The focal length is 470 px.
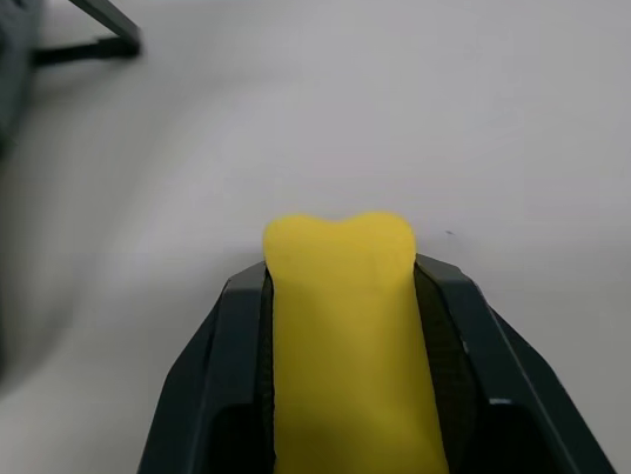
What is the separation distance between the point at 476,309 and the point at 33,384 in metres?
0.094

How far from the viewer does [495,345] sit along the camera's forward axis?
0.067m

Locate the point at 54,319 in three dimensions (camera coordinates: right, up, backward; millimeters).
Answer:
(-62, -20, -107)

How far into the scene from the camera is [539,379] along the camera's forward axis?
0.212 ft

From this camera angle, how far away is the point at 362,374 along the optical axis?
0.082 m

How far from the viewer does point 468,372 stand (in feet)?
0.213

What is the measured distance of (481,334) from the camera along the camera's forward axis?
6.9 cm

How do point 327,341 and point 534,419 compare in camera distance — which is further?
point 327,341

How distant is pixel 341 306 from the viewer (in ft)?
0.288

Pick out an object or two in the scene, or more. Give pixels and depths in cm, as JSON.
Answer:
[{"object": "yellow eraser", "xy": [339, 351], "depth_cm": 8.4}]

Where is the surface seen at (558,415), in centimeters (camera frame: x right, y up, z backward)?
(3.2, -2.3, -6.2)

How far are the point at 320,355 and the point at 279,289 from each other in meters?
0.015

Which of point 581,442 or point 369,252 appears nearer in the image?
point 581,442

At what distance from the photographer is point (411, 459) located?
0.074 m

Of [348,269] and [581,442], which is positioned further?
[348,269]

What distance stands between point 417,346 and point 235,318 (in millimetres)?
34

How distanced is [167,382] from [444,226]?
85mm

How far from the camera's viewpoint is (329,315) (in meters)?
0.087
